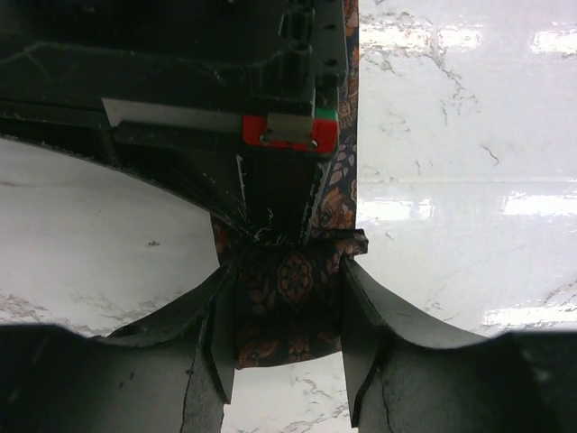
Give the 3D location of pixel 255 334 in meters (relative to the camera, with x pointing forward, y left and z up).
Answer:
(0.116, 0.013, -0.038)

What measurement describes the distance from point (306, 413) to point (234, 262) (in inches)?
4.80

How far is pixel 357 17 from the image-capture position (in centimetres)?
13.7

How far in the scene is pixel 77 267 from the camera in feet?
0.531

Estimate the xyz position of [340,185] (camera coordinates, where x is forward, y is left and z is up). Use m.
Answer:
(0.156, -0.020, 0.014)

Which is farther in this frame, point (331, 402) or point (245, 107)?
point (331, 402)

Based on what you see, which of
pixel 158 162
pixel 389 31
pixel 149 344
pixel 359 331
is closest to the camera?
pixel 149 344

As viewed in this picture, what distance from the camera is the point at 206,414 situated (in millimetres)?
73

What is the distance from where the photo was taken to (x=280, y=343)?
0.115 metres

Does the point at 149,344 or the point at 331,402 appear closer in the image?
the point at 149,344

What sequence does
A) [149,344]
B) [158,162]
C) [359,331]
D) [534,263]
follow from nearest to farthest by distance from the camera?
1. [149,344]
2. [359,331]
3. [158,162]
4. [534,263]

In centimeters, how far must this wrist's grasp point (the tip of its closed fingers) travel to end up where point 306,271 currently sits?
3.0

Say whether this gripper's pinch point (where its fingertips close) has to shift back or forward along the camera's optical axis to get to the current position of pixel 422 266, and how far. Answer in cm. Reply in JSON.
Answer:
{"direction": "forward", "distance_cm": 3.1}

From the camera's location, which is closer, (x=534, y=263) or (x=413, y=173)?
(x=413, y=173)

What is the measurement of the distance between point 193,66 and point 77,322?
0.520ft

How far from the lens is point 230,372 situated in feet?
0.322

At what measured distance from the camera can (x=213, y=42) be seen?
0.219 feet

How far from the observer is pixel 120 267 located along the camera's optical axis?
16.4cm

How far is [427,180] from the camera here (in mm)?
167

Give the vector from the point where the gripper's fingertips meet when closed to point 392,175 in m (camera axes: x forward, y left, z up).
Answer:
(0.015, -0.048, 0.038)

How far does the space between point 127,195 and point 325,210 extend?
8.7cm

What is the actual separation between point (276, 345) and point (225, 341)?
1.10 inches

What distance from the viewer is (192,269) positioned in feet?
0.551

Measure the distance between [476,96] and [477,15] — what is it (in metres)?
0.033

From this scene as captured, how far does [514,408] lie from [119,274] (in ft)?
0.550

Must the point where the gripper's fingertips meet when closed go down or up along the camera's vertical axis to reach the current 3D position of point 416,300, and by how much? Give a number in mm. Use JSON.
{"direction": "down", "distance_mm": 25}

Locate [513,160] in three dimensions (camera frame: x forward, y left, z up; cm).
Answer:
(16.8, -10.5, 2.8)
